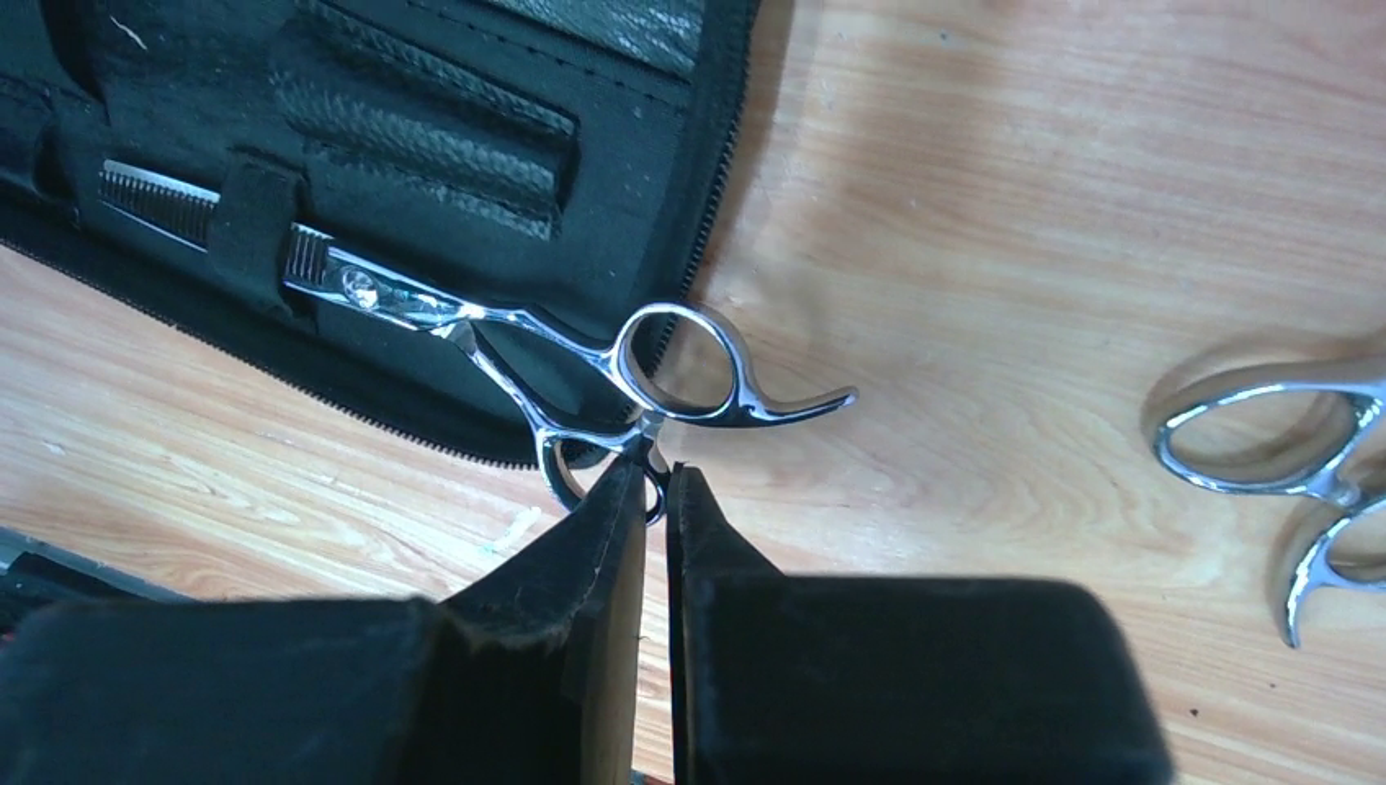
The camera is 117 millimetres above the work surface.
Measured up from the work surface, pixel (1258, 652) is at 0 millimetres.
